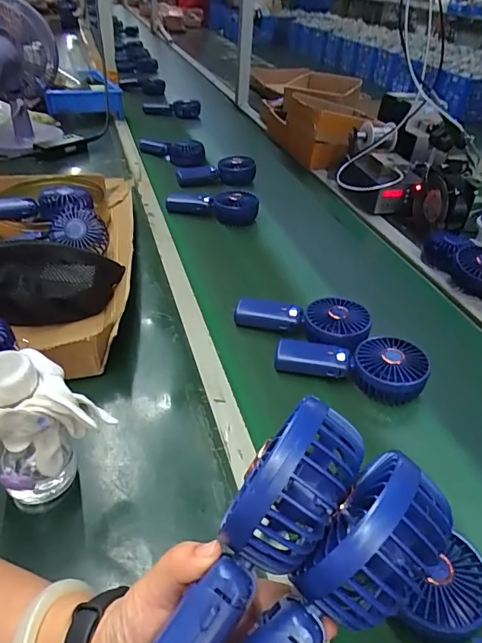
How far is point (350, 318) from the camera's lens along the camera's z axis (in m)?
0.625

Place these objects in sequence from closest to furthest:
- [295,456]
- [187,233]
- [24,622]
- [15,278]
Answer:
[295,456] < [24,622] < [15,278] < [187,233]

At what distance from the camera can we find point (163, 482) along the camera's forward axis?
0.445m

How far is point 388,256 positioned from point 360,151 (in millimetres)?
299

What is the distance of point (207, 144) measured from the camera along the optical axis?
3.927ft

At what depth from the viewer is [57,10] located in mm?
2104

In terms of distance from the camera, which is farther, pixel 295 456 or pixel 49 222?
pixel 49 222

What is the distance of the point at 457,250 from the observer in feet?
2.534

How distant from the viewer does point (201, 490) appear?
44.2cm

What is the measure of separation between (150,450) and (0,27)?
0.922m

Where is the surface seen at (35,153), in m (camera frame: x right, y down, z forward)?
(-0.440, -0.358, 0.996)

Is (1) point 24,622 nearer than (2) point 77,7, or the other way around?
(1) point 24,622

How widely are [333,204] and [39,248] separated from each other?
0.582m

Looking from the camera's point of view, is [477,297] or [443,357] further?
[443,357]

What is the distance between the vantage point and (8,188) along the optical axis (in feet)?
2.649

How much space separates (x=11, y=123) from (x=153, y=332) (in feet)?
2.415

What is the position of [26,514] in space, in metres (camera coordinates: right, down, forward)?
(-0.192, 0.172, 0.416)

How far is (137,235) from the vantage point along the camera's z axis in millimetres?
789

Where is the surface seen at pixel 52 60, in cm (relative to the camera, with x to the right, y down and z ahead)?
(-41.3, -57.4, 102.4)

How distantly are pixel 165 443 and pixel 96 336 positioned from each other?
0.471 feet

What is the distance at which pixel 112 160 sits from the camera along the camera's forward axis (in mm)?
1045

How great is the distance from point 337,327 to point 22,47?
927mm

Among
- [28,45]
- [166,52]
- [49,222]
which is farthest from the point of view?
[166,52]
